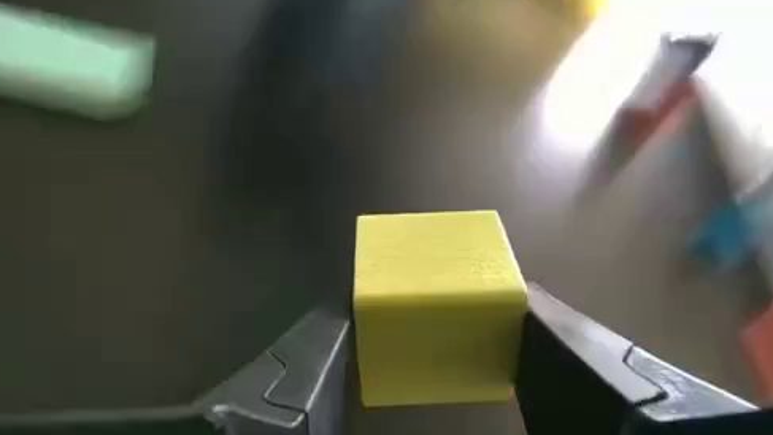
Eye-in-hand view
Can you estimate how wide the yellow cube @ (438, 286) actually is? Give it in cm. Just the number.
3.0
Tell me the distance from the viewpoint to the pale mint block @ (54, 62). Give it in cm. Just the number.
20.4
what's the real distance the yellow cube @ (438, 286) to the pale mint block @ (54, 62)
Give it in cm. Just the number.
19.6
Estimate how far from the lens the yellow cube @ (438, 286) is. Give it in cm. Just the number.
9.2
